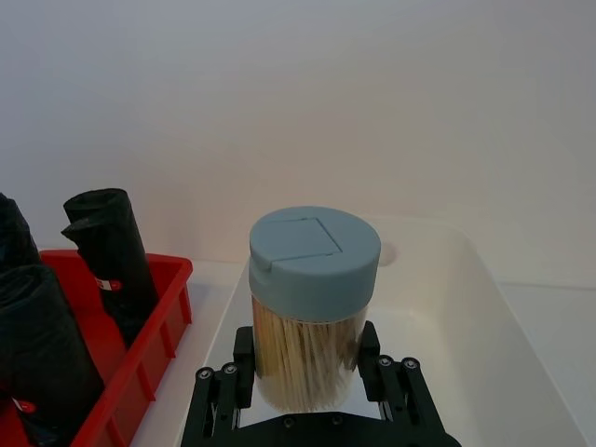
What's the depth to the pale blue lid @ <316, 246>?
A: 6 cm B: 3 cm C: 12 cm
C
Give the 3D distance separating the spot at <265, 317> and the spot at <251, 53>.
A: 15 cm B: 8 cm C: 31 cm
C
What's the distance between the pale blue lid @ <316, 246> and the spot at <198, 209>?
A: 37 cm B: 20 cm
A
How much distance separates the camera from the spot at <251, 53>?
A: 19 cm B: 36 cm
B
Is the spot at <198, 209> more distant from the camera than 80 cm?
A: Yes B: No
B
